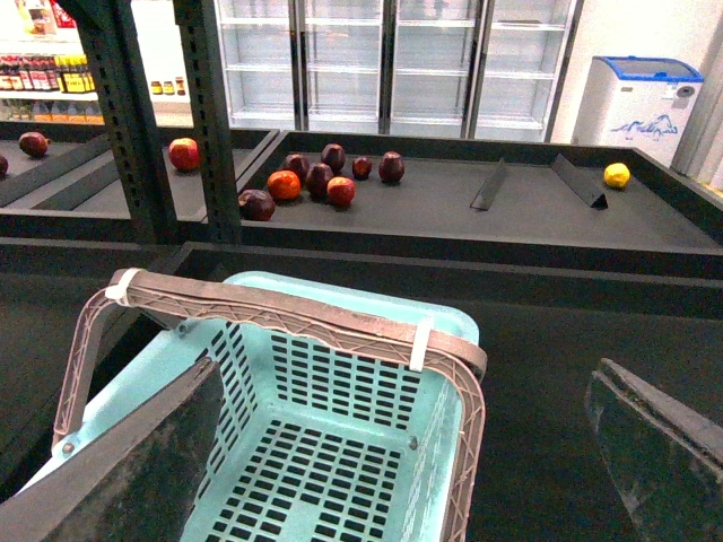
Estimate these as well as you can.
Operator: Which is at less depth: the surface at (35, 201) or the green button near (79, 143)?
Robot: I'd need a view that shows the green button, and this one doesn't.
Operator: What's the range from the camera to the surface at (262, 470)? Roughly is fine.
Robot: 526 millimeters
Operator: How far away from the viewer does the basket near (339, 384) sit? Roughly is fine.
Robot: 558 millimeters
